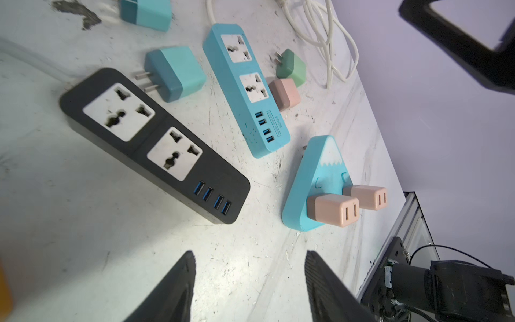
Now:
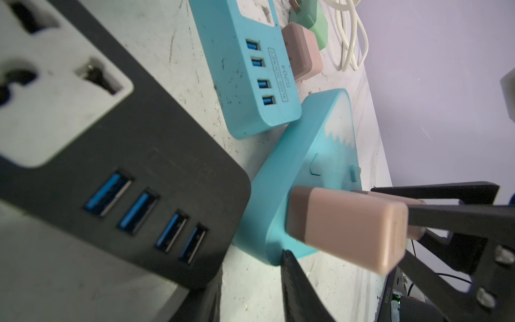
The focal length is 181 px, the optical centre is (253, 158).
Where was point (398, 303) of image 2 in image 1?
[391, 268]
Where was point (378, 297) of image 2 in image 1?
[371, 262]
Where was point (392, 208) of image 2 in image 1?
moved
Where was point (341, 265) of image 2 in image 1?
[328, 232]
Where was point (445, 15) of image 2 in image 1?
hidden
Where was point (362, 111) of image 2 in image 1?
[354, 114]
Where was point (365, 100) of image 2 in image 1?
[358, 103]
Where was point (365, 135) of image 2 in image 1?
[358, 134]
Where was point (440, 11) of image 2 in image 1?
hidden
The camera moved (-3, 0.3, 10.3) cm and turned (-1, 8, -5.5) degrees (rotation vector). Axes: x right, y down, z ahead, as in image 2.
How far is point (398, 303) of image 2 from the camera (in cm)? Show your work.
Match in image 1: (391, 268)
Lens distortion: small, but non-square pixels can throw off triangulation
Depth by eye ≈ 27.8 cm
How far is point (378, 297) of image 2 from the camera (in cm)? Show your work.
Match in image 1: (371, 262)
Lens distortion: small, but non-square pixels can throw off triangulation
Depth by eye ≈ 27.0 cm
